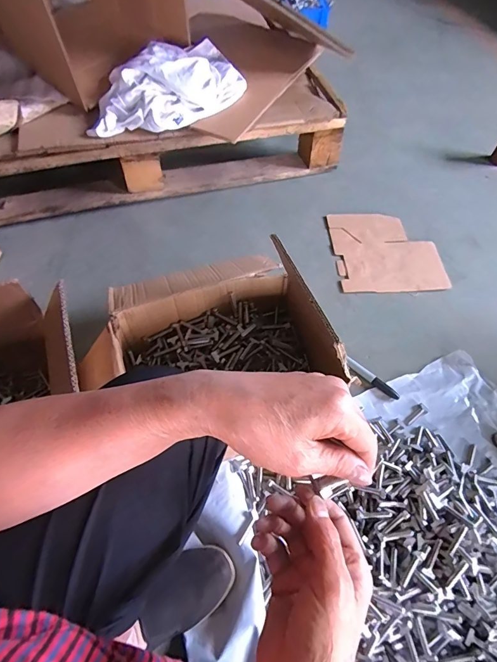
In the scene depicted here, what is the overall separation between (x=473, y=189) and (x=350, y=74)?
687 millimetres

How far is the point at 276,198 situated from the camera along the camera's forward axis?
102.9cm

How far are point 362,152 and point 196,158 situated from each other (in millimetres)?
532

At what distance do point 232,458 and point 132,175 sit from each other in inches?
29.72

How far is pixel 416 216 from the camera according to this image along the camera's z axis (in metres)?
1.05

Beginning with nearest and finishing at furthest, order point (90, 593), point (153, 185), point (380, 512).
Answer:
point (90, 593) < point (380, 512) < point (153, 185)

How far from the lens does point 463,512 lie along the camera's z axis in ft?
1.85

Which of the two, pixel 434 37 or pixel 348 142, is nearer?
pixel 348 142

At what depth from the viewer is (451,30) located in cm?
153.1

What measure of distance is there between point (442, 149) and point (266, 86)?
635mm

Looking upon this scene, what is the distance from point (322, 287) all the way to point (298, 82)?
1.952ft

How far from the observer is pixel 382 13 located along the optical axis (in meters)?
1.60

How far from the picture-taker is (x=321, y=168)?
1.09 metres

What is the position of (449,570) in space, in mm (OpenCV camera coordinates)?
(289, 345, 529)

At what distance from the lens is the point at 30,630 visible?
25.8 centimetres

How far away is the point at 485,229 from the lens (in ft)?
3.19

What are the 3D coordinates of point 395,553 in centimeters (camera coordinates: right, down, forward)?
(22.0, 33.2, 54.8)

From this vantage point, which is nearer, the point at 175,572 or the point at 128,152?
the point at 175,572

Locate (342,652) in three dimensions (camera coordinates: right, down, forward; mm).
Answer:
(54, 185, 211)

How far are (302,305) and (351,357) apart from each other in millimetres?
189

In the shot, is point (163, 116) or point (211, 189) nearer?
point (163, 116)

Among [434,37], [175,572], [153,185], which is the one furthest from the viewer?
[434,37]

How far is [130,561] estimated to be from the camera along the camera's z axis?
0.930 feet
